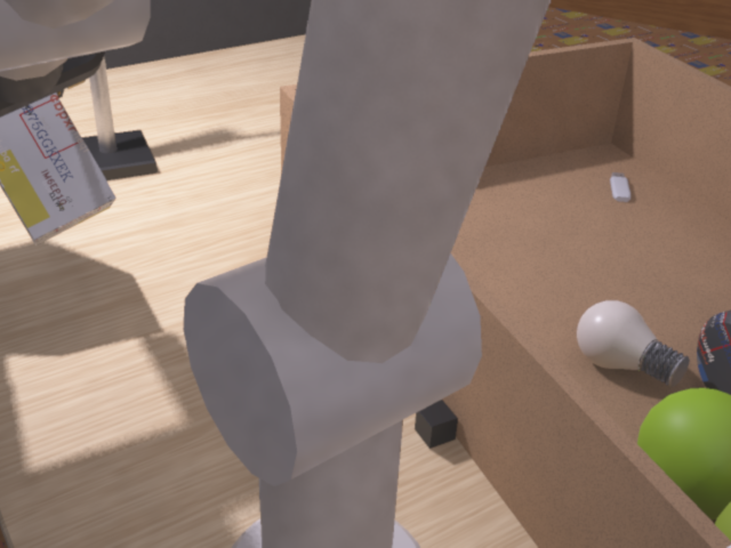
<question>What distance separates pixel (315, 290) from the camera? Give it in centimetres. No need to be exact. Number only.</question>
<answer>30</answer>
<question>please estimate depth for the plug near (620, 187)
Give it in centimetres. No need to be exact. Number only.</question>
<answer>88</answer>
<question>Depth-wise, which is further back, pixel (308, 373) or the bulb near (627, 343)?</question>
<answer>bulb near (627, 343)</answer>
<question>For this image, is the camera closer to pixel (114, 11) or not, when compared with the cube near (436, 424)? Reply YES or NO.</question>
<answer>YES.</answer>
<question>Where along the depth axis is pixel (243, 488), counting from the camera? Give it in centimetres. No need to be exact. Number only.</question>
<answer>55</answer>
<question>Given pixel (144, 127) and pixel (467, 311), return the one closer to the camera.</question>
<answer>pixel (467, 311)</answer>
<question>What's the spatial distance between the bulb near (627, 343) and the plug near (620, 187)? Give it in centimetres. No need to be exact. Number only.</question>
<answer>30</answer>
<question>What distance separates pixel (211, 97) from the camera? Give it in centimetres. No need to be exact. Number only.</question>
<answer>105</answer>
